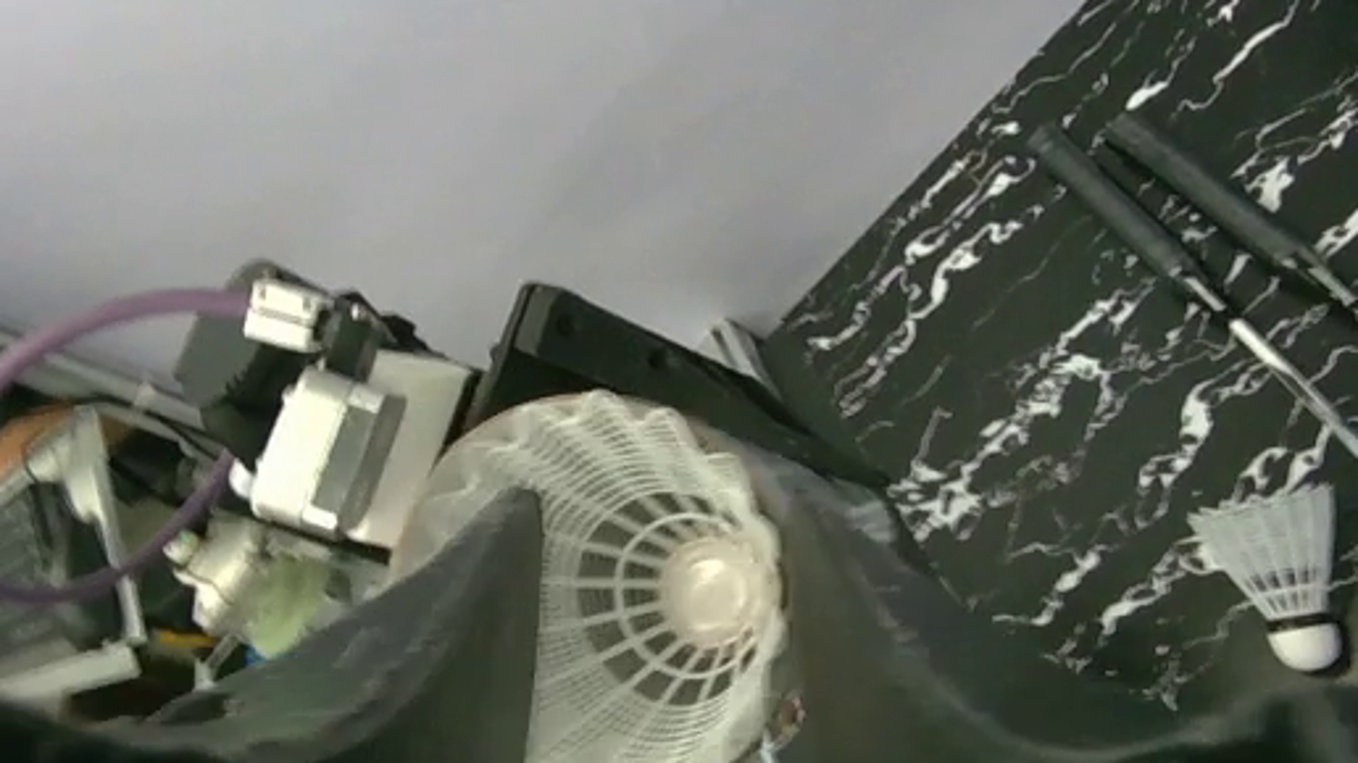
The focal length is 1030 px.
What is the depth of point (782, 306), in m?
0.885
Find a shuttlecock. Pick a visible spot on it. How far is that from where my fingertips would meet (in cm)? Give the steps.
Where the fingertips would meet: pixel (663, 508), depth: about 14.9 cm
Shuttlecock: pixel (1272, 545), depth: about 47.6 cm
Forward = object depth - fingertip depth = 47.6 - 14.9 = 32.7 cm
Right of the fingertips: about 27.9 cm
Down from the fingertips: about 6.1 cm
Straight-line distance = sqrt(forward^2 + right^2 + down^2) = sqrt(32.7^2 + 27.9^2 + 6.1^2) = 43.4 cm
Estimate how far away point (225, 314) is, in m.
0.340
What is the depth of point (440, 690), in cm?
7.9
